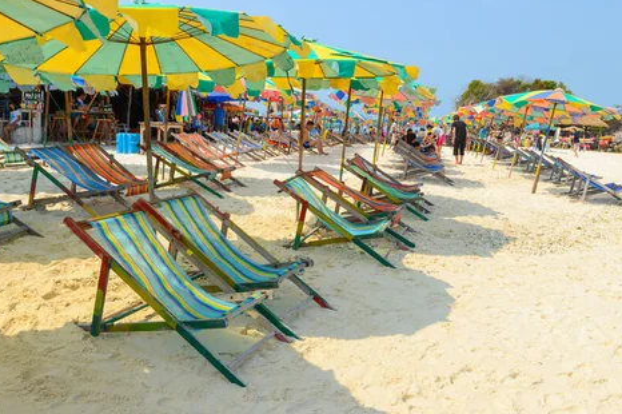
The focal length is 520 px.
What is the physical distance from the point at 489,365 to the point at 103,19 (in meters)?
2.88

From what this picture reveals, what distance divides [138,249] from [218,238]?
741mm

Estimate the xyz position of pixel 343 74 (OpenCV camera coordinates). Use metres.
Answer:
(0.33, -1.33, 5.17)

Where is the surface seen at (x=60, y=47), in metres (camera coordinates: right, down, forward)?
(-2.10, -1.34, 4.38)

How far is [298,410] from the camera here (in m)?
2.59

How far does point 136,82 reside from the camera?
21.8ft

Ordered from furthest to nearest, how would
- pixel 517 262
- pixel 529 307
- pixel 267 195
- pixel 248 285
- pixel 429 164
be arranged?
pixel 429 164
pixel 267 195
pixel 517 262
pixel 529 307
pixel 248 285

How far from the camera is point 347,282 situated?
14.5 feet

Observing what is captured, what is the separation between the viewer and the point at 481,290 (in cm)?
447

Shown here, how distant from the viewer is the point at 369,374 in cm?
295

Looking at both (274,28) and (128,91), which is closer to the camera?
(274,28)

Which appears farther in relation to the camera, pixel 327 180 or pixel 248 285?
pixel 327 180

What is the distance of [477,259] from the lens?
543 centimetres

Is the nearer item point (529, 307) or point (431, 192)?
point (529, 307)

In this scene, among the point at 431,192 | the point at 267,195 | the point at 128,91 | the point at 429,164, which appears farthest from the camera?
the point at 128,91

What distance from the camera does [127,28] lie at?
4.08 meters

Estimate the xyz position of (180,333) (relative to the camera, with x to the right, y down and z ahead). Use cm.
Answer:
(-68, 66, 276)

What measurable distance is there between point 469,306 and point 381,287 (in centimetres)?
71

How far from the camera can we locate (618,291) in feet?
15.4

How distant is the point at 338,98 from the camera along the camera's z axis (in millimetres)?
12408

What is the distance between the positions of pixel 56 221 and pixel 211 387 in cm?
369

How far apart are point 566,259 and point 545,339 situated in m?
2.50

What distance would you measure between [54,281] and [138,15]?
84.5 inches
